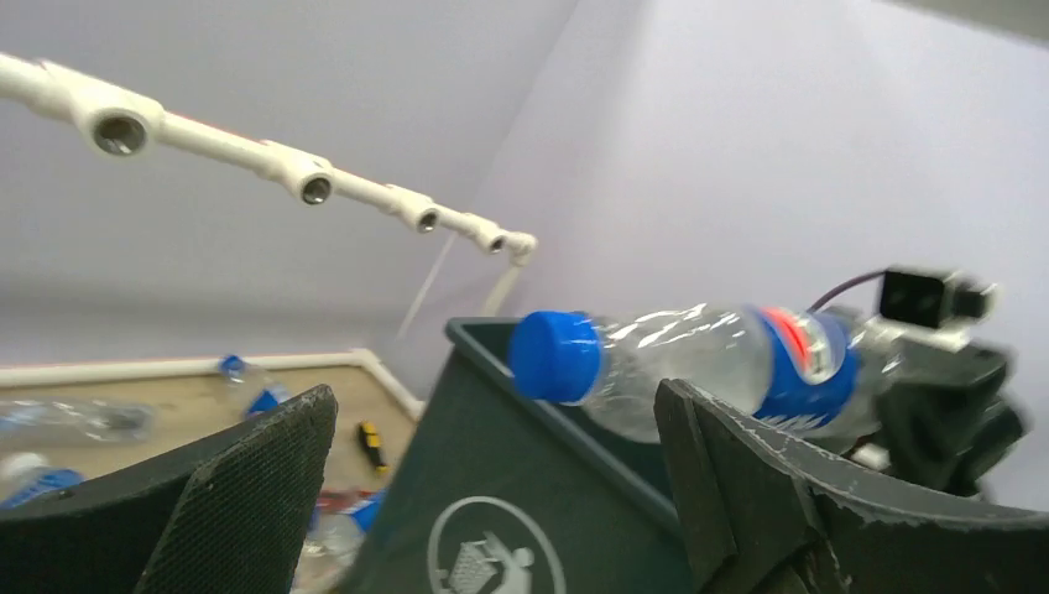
If you read the photo like a line of Hebrew text, does the blue-labelled bottle located at column 796, row 365 come after or before the middle?
A) after
B) before

B

In standard pixel coordinates, does the cap located at column 556, row 345 have a larger x-coordinate than the blue-labelled bottle located at column 796, row 365?
A) no
B) yes

A

